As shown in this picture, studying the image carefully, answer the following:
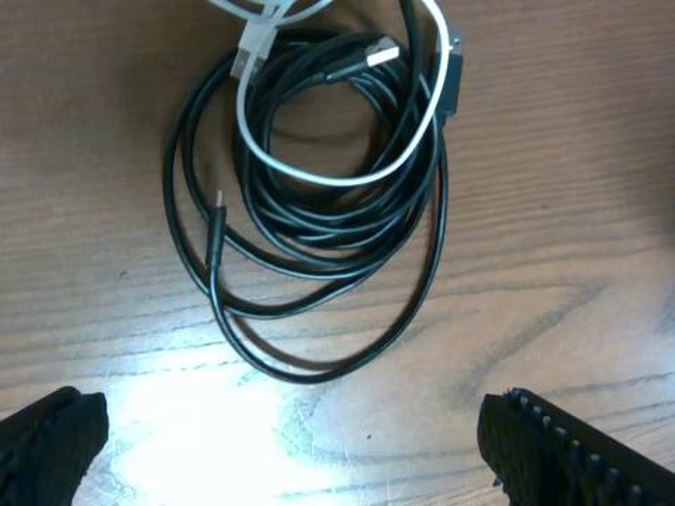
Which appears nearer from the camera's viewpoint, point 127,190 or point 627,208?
point 127,190

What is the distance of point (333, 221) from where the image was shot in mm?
214

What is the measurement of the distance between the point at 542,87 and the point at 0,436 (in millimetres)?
274

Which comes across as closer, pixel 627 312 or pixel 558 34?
pixel 558 34

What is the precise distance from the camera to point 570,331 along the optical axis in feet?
0.897

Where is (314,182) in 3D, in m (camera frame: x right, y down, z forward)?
(-0.011, -0.032, 0.207)

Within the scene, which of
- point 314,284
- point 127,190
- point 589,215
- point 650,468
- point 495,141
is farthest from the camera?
point 589,215

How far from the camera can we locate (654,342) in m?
0.292

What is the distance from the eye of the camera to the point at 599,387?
0.284 metres

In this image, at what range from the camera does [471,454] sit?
0.861ft

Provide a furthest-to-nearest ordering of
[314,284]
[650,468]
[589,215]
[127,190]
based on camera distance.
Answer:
[589,215] > [314,284] > [127,190] > [650,468]

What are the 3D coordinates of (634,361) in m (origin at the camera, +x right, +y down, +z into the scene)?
(0.177, 0.065, 0.289)

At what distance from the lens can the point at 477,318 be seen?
25.5 centimetres

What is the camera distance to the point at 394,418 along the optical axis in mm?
246

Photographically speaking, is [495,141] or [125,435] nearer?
[125,435]

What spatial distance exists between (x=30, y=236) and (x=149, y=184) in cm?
5.6

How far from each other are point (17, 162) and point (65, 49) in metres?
0.053

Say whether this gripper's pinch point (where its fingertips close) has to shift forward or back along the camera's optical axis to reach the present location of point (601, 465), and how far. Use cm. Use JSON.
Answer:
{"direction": "back", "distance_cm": 2.5}

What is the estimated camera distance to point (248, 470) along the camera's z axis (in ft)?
0.740

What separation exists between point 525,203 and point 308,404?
15.8 centimetres

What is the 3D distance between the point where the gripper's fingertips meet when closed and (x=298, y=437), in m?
0.150

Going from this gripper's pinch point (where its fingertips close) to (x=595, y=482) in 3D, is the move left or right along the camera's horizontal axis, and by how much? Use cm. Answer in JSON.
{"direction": "right", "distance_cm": 4.8}

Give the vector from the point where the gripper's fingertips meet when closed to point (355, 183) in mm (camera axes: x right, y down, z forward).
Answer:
(17, -65, 115)

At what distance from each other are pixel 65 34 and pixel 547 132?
24.2 cm

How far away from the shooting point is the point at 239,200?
213mm

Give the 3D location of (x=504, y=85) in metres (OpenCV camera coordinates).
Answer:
(0.086, -0.088, 0.247)

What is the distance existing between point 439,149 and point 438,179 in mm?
17
